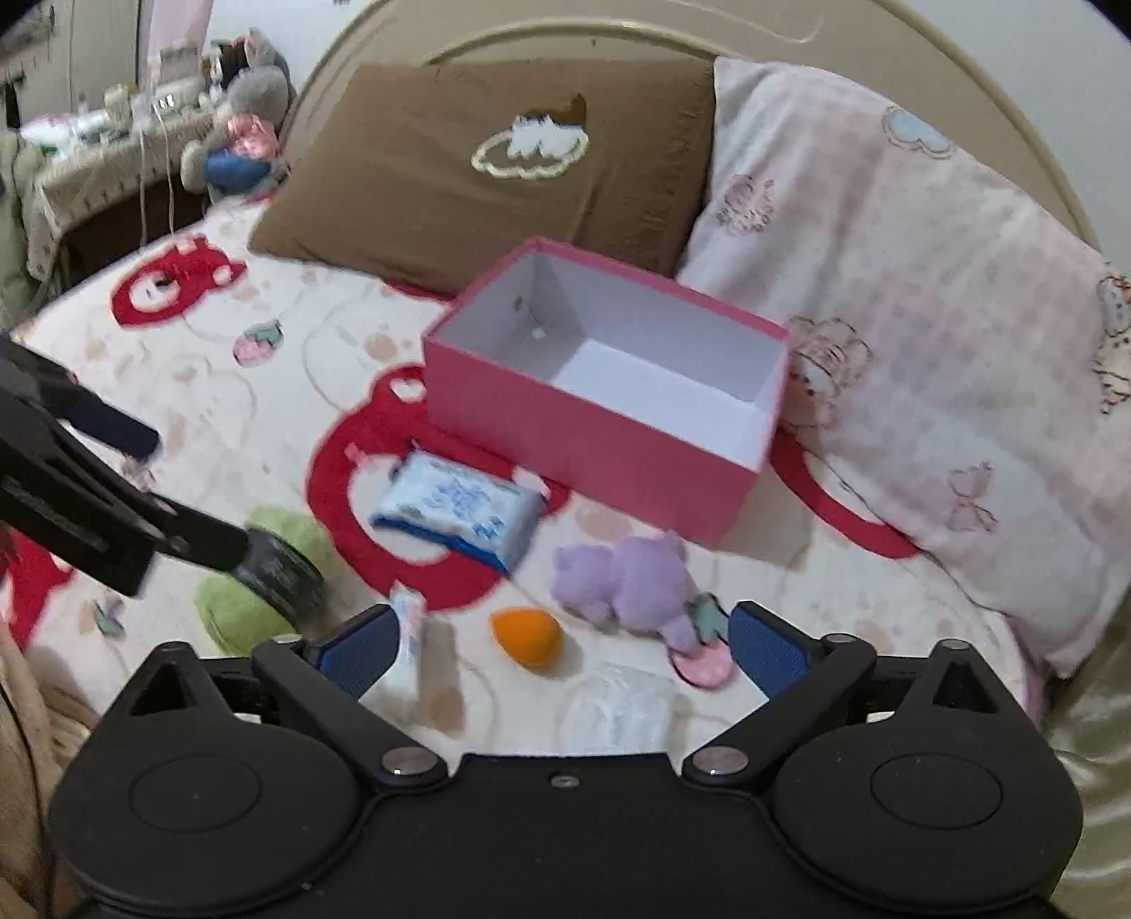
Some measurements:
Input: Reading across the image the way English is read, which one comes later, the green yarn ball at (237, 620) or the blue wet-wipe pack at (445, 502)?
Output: the blue wet-wipe pack
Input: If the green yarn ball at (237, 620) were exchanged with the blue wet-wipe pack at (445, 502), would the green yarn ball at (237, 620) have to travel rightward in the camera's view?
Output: yes
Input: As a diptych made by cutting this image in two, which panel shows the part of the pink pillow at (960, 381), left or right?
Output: right
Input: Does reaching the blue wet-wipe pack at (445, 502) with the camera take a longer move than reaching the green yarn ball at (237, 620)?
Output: yes
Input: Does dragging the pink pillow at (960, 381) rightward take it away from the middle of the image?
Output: yes
